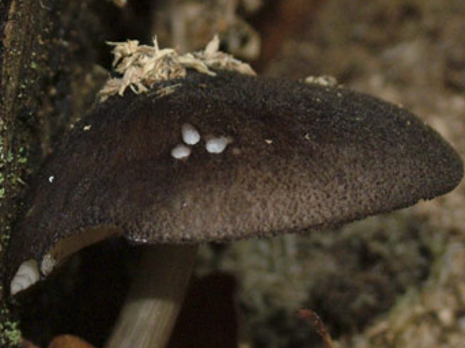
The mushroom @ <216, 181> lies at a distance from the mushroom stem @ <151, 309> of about 4.1 centimetres.
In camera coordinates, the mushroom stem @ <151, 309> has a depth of 19.7 centimetres.
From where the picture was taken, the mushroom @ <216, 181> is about 16.3 centimetres away.
